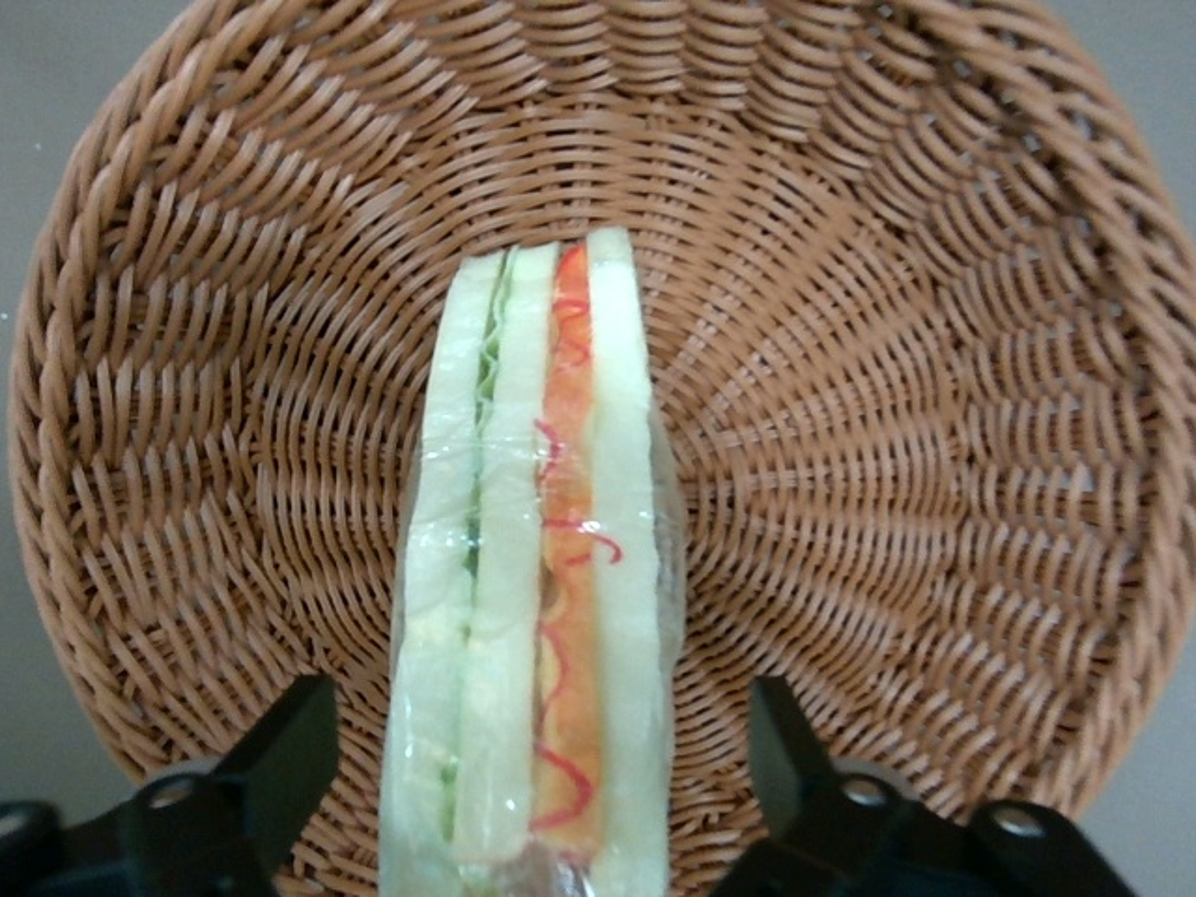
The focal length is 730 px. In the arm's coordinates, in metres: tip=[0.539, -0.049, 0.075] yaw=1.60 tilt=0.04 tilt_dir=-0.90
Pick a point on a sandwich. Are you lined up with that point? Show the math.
Sandwich: pixel (542, 634)
Going straight down, the gripper lands at: (549, 690)
Error right in the image ~ 0.002 m
Error up in the image ~ 0.027 m
Image right, in the arm's axes = (cos(yaw), sin(yaw)) = (cos(1.60), sin(1.60)) = (-0.029, 1.000)
Image up, in the arm's axes = (-sin(yaw), cos(yaw)) = (-1.000, -0.029)
Move = error right * image right + error up * image up = 0.002 * (-0.029, 1.000) + 0.027 * (-1.000, -0.029) = (-0.027, 0.001) m
Goal = tip + move = (0.539, -0.049) + (-0.027, 0.001) = (0.512, -0.048) m
Length of the move = sqrt((-0.027)**2 + 0.001**2) = 0.027 m
Lined up (within 0.02 m)? 0.027 >= 0.02, so no
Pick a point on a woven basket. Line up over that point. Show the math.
Woven basket: pixel (897, 374)
Going straight down, the gripper lands at: (549, 690)
Error right in the image ~ 0.094 m
Error up in the image ~ 0.066 m
Image right, in the arm's axes = (cos(yaw), sin(yaw)) = (cos(1.60), sin(1.60)) = (-0.029, 1.000)
Image up, in the arm's axes = (-sin(yaw), cos(yaw)) = (-1.000, -0.029)
Move = error right * image right + error up * image up = 0.094 * (-0.029, 1.000) + 0.066 * (-1.000, -0.029) = (-0.069, 0.092) m
Goal = tip + move = (0.539, -0.049) + (-0.069, 0.092) = (0.470, 0.043) m
Length of the move = sqrt((-0.069)**2 + 0.092**2) = 0.115 m
Lined up before moving (within 0.02 m)? 0.115 >= 0.02, so no
